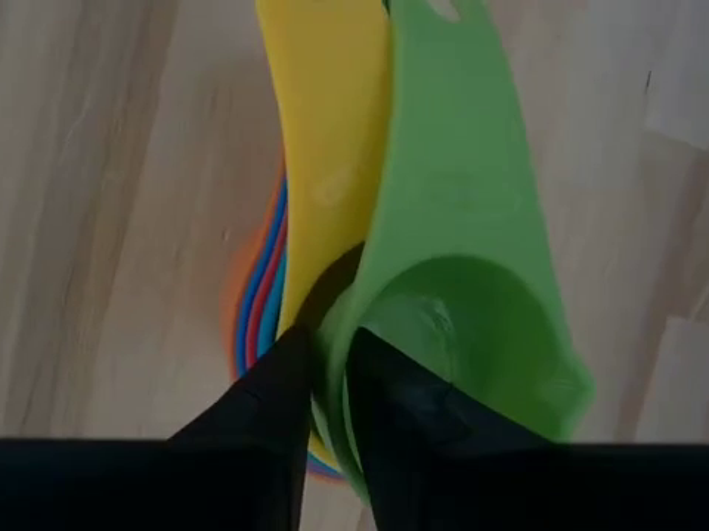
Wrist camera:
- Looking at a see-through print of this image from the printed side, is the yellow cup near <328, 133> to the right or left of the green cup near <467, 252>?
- left
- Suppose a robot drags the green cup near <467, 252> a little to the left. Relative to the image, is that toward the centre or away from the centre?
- toward the centre
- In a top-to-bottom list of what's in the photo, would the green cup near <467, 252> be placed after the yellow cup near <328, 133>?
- yes
